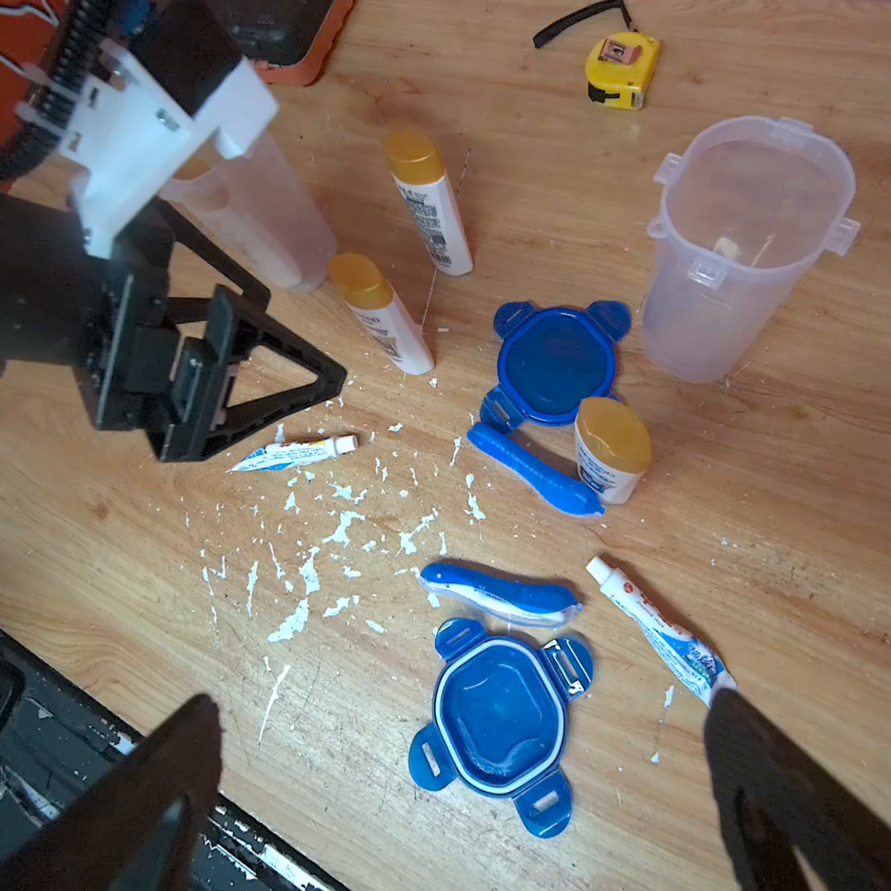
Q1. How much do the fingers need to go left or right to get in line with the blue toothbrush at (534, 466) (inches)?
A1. 2 in to the right, roughly.

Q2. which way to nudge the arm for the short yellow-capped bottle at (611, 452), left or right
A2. Should be right.

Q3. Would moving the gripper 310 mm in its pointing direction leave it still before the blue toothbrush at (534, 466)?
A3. no

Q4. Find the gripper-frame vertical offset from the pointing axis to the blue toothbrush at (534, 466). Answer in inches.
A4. For the arm to point straight at the blue toothbrush at (534, 466), its up/down shift in the gripper's frame is 3 in down.

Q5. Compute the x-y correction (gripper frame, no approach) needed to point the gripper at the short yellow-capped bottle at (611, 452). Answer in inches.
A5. Aligning the claw with the short yellow-capped bottle at (611, 452) in the end effector's frame takes 3 in to the right and 1 in down.

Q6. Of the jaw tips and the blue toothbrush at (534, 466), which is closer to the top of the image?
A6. The blue toothbrush at (534, 466) is closer to the top edge than the jaw tips.

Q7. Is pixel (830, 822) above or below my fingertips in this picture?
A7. In the picture, pixel (830, 822) is below the fingertips.

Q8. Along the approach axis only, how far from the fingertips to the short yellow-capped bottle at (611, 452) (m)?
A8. The short yellow-capped bottle at (611, 452) is 0.15 m ahead.

